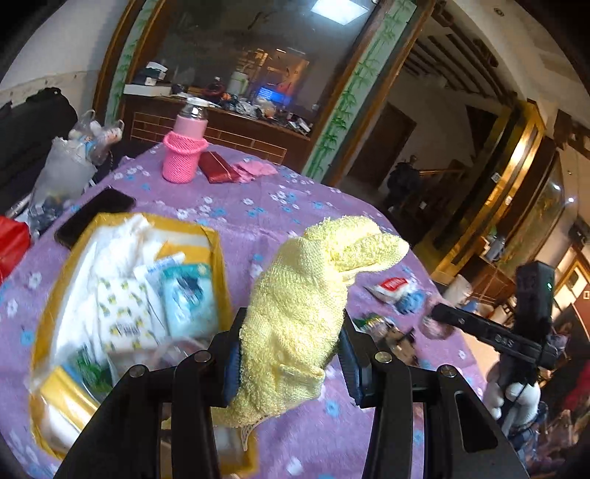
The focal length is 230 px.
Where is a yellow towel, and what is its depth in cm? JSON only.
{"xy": [309, 291], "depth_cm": 9.0}
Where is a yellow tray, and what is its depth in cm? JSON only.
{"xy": [218, 258], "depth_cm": 27.2}
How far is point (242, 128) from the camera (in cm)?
107.5
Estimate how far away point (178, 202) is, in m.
0.38
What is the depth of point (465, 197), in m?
1.73
